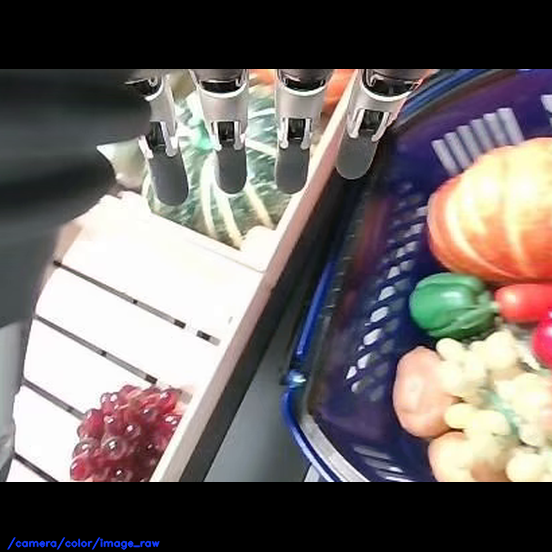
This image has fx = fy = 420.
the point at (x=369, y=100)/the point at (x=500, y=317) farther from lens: the point at (x=500, y=317)
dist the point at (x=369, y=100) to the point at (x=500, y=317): 43.2 cm
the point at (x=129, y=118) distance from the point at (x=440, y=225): 49.8 cm
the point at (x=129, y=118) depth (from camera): 6.5 cm
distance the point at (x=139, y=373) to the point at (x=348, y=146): 42.8 cm
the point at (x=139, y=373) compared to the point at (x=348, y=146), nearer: the point at (x=348, y=146)
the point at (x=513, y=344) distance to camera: 44.8 cm
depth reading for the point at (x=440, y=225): 51.3 cm
